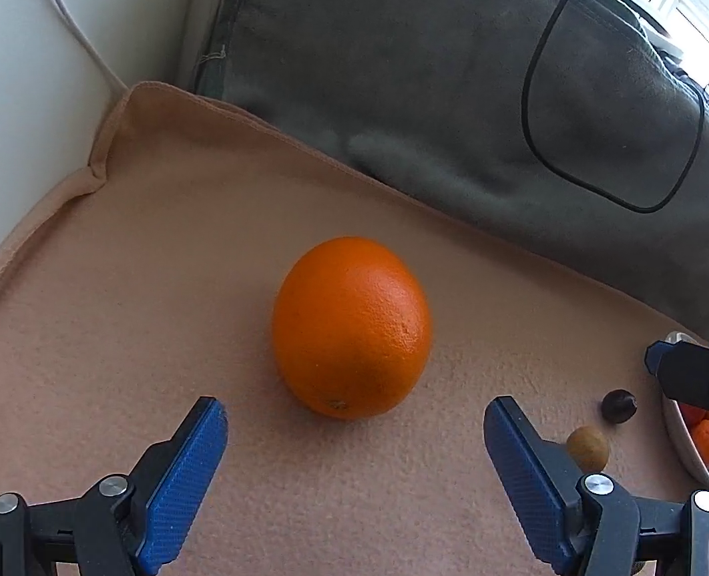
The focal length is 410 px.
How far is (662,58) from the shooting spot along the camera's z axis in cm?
35.2

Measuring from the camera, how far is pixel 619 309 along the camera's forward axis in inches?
12.23

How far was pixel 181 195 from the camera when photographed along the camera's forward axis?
210 mm

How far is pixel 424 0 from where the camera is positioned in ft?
0.642

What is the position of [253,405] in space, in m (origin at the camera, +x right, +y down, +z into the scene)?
(-0.040, 0.047, 0.155)

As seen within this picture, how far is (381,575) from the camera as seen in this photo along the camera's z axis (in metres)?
0.125

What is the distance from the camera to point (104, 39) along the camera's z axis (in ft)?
0.487

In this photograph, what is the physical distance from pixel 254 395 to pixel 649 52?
29.5 cm

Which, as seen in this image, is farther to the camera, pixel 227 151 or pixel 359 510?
pixel 227 151

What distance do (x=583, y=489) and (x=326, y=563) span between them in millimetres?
97

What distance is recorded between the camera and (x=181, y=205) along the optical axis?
0.678 ft

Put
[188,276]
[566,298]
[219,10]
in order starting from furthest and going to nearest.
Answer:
[566,298], [219,10], [188,276]

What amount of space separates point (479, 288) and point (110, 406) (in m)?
0.218

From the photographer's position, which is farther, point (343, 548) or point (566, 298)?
point (566, 298)

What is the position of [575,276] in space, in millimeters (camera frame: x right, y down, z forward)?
(183, -10, 305)

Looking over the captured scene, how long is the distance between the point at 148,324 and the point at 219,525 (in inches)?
3.42

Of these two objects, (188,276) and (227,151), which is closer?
(188,276)

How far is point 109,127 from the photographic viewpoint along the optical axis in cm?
18.8

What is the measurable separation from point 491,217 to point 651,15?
1.991 feet

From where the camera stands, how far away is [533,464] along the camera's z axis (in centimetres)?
8.1

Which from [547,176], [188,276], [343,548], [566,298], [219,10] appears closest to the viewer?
[343,548]

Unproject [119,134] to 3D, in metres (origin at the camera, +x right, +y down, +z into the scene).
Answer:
(-0.135, -0.089, 0.197)

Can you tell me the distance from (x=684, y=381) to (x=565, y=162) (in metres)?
0.191
